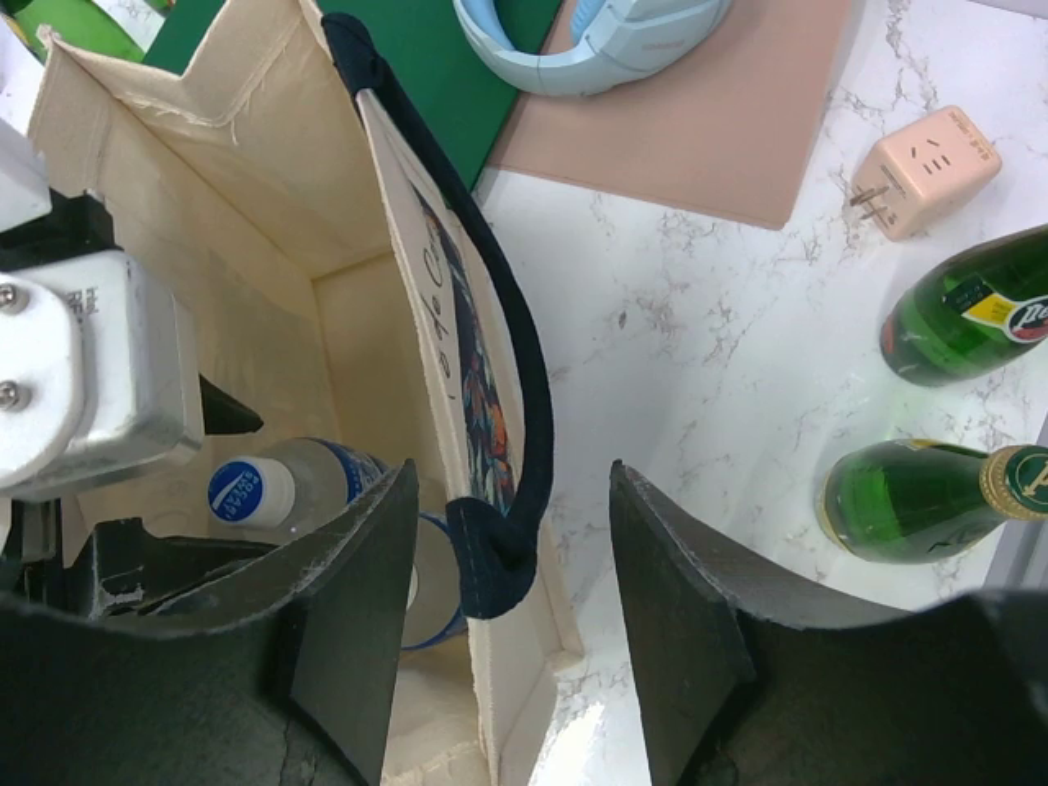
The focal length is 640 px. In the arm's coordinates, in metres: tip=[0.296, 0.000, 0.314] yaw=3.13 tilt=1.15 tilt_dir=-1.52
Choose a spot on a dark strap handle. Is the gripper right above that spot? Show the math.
Dark strap handle: at (496, 544)
Spot straight below the gripper: (577, 545)
Error right in the image ~ -0.013 m
Error up in the image ~ -0.011 m
Image right, in the arm's axes = (cos(yaw), sin(yaw)) = (cos(3.13), sin(3.13)) = (-1.000, 0.012)
Image up, in the arm's axes = (-sin(yaw), cos(yaw)) = (-0.012, -1.000)
Move = error right * image right + error up * image up = -0.013 * (-1.000, 0.012) + (-0.011) * (-0.012, -1.000) = (0.013, 0.011) m
Goal = tip + move = (0.296, 0.000) + (0.013, 0.011) = (0.309, 0.011) m
Length of the move = sqrt(0.013**2 + 0.011**2) = 0.017 m
Lined up (within 0.02 m)? 0.017 < 0.02, so yes
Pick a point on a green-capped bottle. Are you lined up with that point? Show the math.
Green-capped bottle: at (904, 500)
Spot straight below the gripper: (577, 545)
Error right in the image ~ 0.162 m
Error up in the image ~ 0.012 m
Image right, in the arm's axes = (cos(yaw), sin(yaw)) = (cos(3.13), sin(3.13)) = (-1.000, 0.012)
Image up, in the arm's axes = (-sin(yaw), cos(yaw)) = (-0.012, -1.000)
Move = error right * image right + error up * image up = 0.162 * (-1.000, 0.012) + 0.012 * (-0.012, -1.000) = (-0.162, -0.010) m
Goal = tip + move = (0.296, 0.000) + (-0.162, -0.010) = (0.134, -0.010) m
Length of the move = sqrt((-0.162)**2 + (-0.010)**2) = 0.162 m
Lined up (within 0.02 m)? 0.162 >= 0.02, so no
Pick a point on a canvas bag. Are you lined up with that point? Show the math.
Canvas bag: at (274, 195)
Spot straight below the gripper: (577, 545)
Error right in the image ~ -0.161 m
Error up in the image ~ 0.190 m
Image right, in the arm's axes = (cos(yaw), sin(yaw)) = (cos(3.13), sin(3.13)) = (-1.000, 0.012)
Image up, in the arm's axes = (-sin(yaw), cos(yaw)) = (-0.012, -1.000)
Move = error right * image right + error up * image up = -0.161 * (-1.000, 0.012) + 0.190 * (-0.012, -1.000) = (0.159, -0.192) m
Goal = tip + move = (0.296, 0.000) + (0.159, -0.192) = (0.455, -0.192) m
Length of the move = sqrt(0.159**2 + (-0.192)**2) = 0.249 m
Lined up (within 0.02 m)? 0.249 >= 0.02, so no
